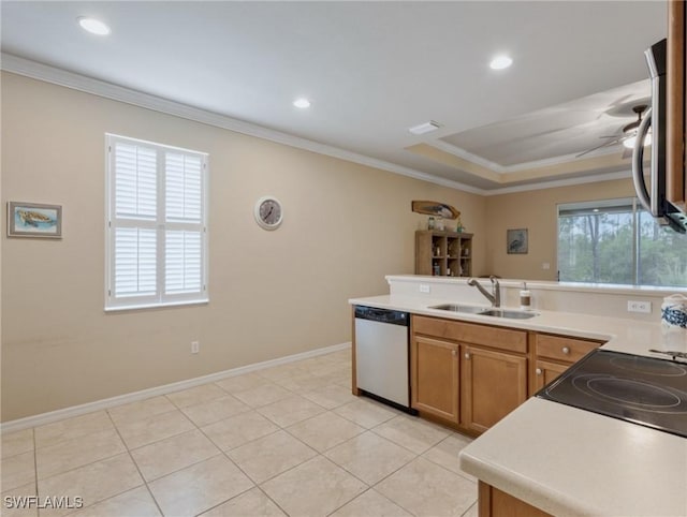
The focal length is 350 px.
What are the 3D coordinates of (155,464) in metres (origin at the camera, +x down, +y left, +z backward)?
(1.31, 1.20, -2.20)

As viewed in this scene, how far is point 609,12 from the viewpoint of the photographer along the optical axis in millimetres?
2098

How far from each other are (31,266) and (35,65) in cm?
154

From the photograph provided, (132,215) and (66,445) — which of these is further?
(132,215)

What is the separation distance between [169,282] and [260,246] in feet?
3.44

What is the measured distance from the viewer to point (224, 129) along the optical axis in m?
3.73

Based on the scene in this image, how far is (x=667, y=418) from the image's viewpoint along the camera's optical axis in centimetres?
88

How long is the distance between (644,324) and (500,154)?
4.23 meters

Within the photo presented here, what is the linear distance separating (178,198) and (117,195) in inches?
20.4

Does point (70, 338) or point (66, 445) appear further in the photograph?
point (70, 338)

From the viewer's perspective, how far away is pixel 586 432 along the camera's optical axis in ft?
2.74

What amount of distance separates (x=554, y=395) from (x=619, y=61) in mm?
2867

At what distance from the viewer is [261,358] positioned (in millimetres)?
4035

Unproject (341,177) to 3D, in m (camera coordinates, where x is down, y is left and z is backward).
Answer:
(-1.14, 0.02, -4.88)

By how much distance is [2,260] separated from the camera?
2.57 m

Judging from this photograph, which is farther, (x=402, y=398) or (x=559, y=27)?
(x=402, y=398)

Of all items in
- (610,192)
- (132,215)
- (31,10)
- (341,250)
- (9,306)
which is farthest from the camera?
(610,192)

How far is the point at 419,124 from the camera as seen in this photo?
389 cm

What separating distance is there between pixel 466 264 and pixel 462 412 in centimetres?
477

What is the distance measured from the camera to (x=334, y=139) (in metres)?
4.41

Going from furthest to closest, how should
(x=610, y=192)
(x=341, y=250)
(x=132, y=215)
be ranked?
1. (x=610, y=192)
2. (x=341, y=250)
3. (x=132, y=215)

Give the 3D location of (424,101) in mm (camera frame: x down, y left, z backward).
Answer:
(-1506, -776, -3320)

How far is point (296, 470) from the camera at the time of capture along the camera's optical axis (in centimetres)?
214
